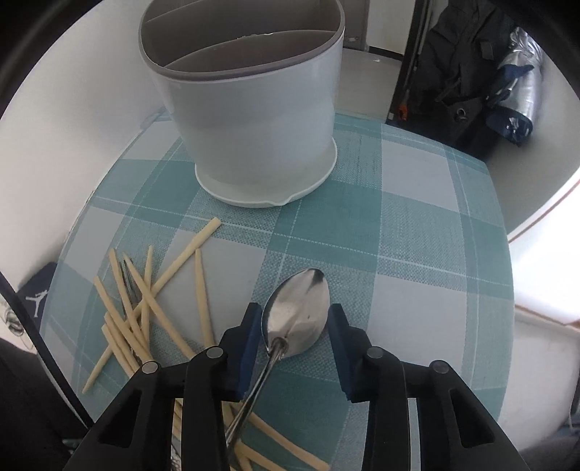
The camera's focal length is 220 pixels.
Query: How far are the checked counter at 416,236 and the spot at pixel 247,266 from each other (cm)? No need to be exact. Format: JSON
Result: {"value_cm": 12}
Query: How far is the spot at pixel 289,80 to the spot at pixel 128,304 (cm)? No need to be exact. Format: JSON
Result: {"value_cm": 16}
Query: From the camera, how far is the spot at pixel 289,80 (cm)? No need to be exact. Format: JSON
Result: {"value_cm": 7}
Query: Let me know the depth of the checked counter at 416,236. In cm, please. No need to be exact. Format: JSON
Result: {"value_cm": 14}
